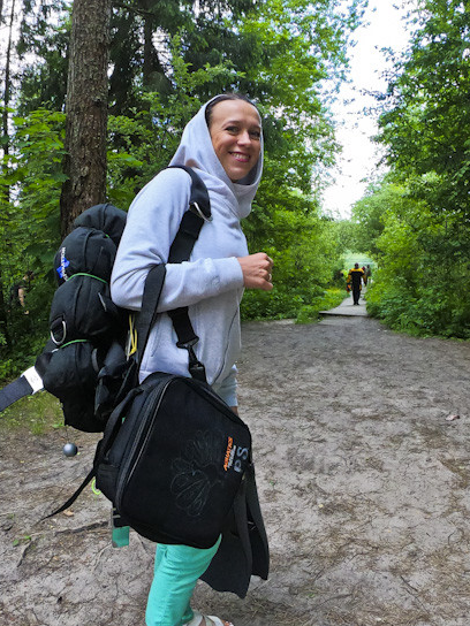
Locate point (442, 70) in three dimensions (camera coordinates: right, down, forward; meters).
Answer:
(3.72, -4.34, 9.04)

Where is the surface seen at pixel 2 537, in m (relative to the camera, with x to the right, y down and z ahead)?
(-1.34, 1.30, 3.13)

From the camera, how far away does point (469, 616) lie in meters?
2.40

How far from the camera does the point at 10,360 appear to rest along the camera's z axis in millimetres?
6579

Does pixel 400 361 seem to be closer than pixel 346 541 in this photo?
No

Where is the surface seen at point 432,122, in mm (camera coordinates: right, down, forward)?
(3711, -3583, 9539)

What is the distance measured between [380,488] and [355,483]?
18 cm

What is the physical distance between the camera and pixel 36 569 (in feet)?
9.25

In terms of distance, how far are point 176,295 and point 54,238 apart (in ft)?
14.2

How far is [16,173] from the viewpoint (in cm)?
550

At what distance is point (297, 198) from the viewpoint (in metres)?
14.6

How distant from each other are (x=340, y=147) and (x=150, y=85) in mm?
12544

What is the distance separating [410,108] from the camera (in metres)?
10.6

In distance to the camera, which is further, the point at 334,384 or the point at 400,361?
the point at 400,361

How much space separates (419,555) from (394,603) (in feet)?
1.58

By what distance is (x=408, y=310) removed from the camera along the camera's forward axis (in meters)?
12.1

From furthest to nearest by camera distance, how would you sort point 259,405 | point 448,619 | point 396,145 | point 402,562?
point 396,145 → point 259,405 → point 402,562 → point 448,619

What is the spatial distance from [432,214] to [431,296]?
95.2 inches

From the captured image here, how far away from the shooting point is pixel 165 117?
884 centimetres

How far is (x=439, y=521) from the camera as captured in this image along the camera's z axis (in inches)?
129

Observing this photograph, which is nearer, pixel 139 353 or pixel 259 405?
pixel 139 353

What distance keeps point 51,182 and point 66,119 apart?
663 millimetres

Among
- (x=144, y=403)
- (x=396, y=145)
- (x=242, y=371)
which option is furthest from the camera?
(x=396, y=145)
